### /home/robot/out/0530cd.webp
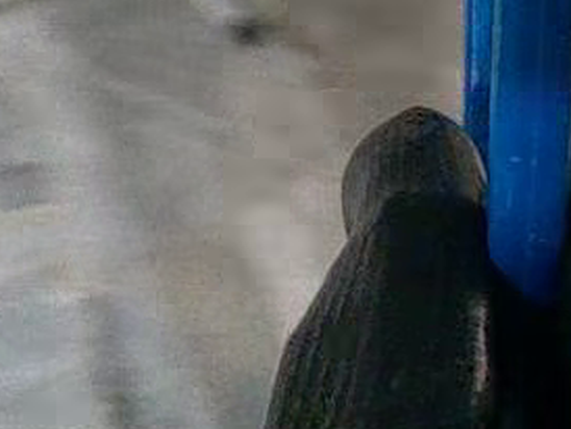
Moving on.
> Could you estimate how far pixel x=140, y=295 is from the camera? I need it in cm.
83.7 centimeters.
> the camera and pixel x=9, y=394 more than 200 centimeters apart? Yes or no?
No.
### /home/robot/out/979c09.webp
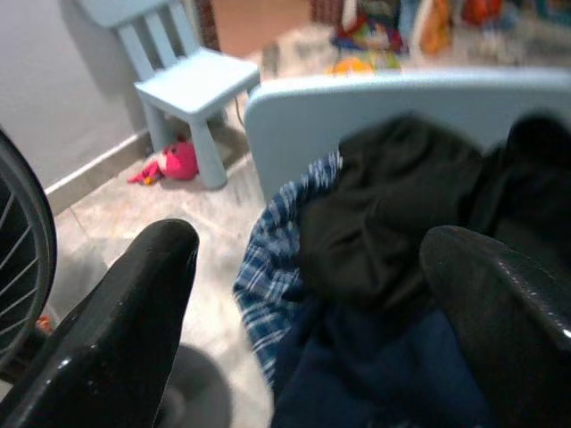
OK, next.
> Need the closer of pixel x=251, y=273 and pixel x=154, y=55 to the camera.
Pixel x=251, y=273.
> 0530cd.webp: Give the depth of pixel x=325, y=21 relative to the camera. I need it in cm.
90.5 centimeters.
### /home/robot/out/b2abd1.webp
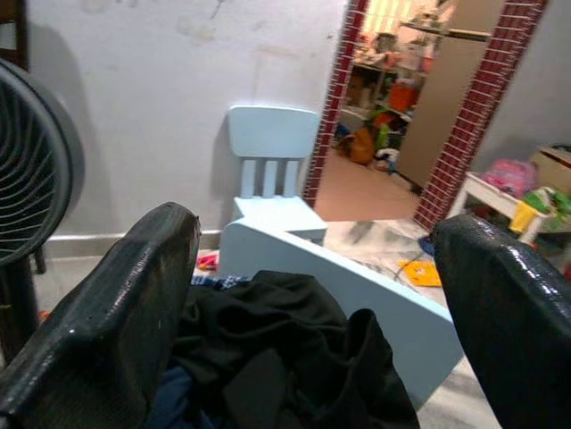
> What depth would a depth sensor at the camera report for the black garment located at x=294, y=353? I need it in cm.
34.2 centimeters.
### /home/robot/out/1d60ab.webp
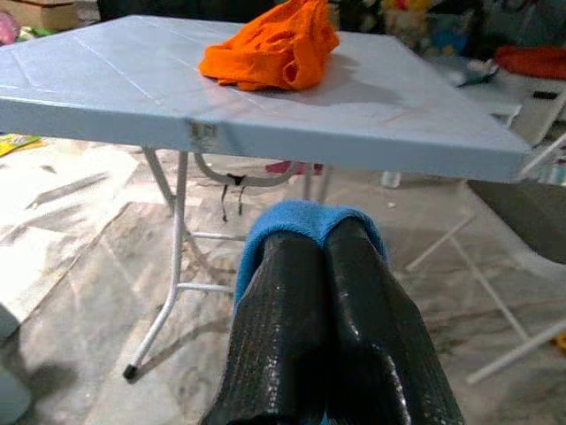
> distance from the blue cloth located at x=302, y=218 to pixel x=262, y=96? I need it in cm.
40.4 centimeters.
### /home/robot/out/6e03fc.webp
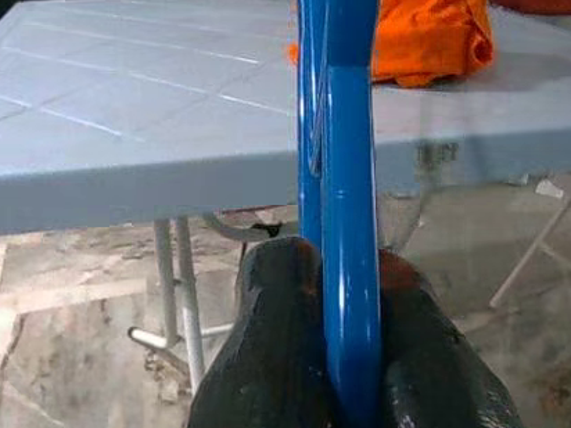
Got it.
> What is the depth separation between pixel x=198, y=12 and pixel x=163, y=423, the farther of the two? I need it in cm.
23.5 centimeters.
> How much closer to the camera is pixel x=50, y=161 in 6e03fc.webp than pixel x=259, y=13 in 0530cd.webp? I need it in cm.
57.3 centimeters.
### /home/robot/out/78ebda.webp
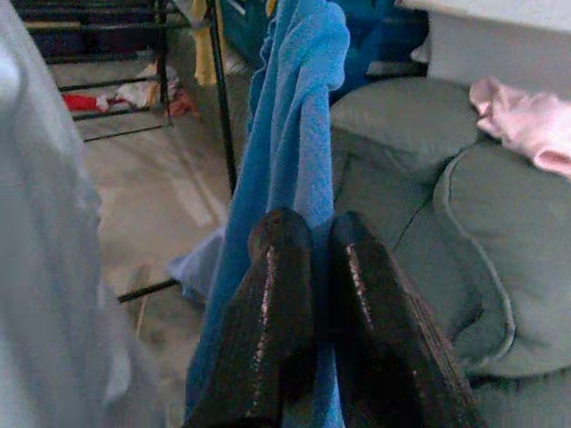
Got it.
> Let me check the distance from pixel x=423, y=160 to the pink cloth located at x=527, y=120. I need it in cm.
12.5 centimeters.
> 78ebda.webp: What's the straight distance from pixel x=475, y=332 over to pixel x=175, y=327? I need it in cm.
65.8 centimeters.
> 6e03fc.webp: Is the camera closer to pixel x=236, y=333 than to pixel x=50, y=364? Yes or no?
Yes.
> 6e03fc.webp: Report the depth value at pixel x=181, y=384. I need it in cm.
114.7 centimeters.
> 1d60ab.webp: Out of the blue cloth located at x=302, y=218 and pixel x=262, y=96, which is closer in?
The blue cloth located at x=302, y=218.
